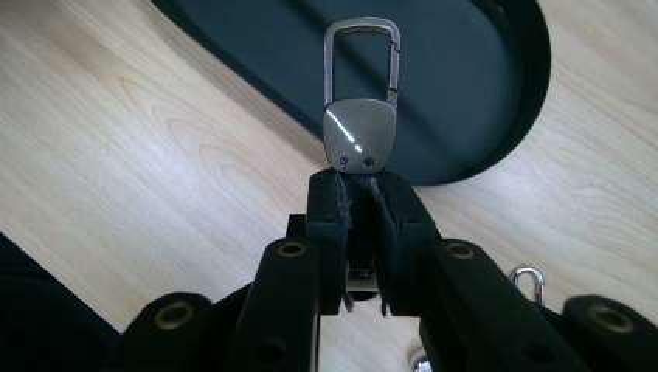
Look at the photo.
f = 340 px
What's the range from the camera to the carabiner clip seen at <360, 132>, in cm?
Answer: 9.7 cm
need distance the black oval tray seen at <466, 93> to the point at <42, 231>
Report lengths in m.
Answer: 0.314 m
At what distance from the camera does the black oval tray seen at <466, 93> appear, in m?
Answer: 0.233 m
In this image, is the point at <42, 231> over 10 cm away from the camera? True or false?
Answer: true
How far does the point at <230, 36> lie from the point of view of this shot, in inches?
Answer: 9.3 in
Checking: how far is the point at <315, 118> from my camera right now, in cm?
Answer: 23.5 cm
